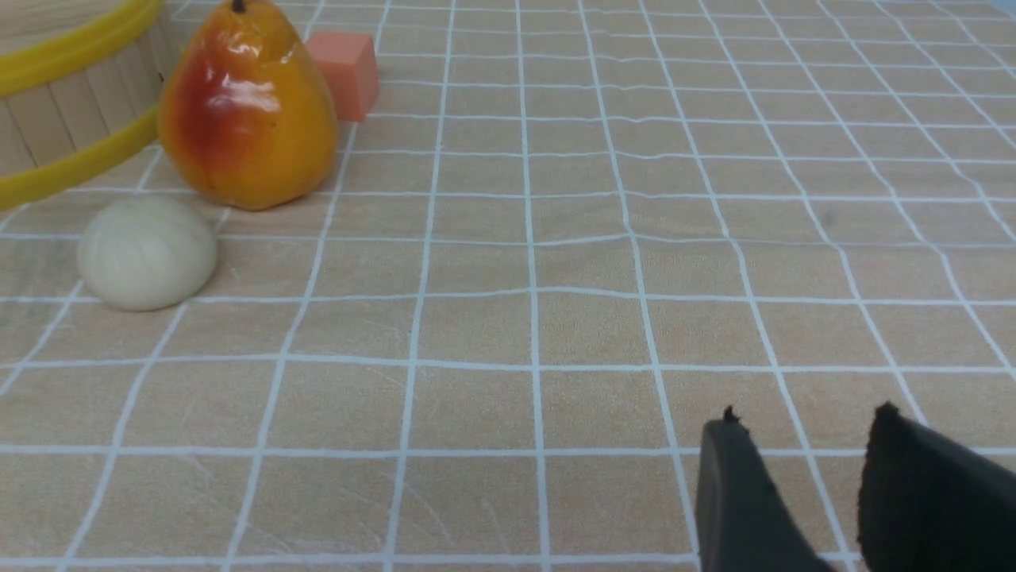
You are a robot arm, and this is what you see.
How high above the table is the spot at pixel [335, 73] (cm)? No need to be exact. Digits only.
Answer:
3
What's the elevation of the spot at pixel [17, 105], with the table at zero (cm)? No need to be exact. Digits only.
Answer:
5
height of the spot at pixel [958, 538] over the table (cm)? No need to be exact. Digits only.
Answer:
12
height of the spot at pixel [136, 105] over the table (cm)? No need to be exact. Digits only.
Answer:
2
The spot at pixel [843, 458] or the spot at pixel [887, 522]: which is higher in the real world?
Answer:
spot at pixel [887, 522]
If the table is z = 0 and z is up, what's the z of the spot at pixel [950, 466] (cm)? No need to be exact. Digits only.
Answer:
13
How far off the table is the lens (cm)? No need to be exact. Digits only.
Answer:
21
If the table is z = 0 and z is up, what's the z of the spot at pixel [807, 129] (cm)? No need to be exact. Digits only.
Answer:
0
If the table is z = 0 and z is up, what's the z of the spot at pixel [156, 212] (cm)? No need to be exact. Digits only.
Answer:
3
